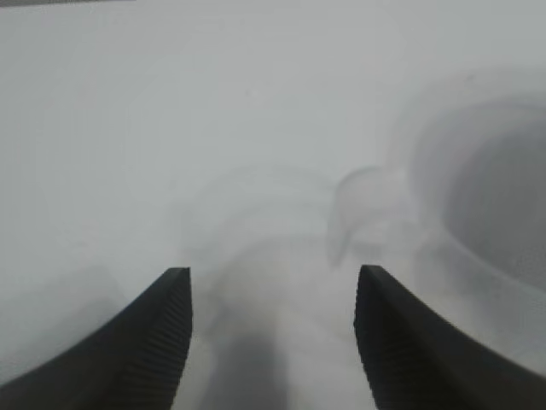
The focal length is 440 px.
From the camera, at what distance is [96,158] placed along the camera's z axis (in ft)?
0.747

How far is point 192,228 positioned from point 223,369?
0.065m

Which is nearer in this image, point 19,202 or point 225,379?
point 225,379

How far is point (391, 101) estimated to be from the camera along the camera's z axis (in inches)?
10.36

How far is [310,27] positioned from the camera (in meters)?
0.319

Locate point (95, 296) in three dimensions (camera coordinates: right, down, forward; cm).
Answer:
(-7.3, 4.1, 17.7)

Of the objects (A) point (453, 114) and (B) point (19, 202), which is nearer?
(B) point (19, 202)

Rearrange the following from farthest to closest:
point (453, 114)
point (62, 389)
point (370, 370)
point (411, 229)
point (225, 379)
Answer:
point (453, 114) → point (411, 229) → point (225, 379) → point (370, 370) → point (62, 389)

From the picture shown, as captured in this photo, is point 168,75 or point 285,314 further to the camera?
point 168,75

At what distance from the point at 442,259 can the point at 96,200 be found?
0.521 ft

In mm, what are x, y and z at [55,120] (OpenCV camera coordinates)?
(-124, -41, 247)

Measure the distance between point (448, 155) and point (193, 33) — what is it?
0.192m

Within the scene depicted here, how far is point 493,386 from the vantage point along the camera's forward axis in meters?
0.067

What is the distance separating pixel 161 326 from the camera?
95 millimetres

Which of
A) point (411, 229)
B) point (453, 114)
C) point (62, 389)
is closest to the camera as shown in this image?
point (62, 389)

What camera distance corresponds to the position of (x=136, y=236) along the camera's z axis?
0.645ft

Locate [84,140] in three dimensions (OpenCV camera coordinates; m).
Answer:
(-0.103, -0.028, 0.236)

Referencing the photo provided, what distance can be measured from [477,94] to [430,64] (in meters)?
0.039

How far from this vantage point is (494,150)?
233 millimetres

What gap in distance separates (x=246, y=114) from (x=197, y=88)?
0.127 ft

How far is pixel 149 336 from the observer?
8.7 centimetres

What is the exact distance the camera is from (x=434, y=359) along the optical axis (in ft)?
0.248

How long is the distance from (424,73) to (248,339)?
8.04 inches
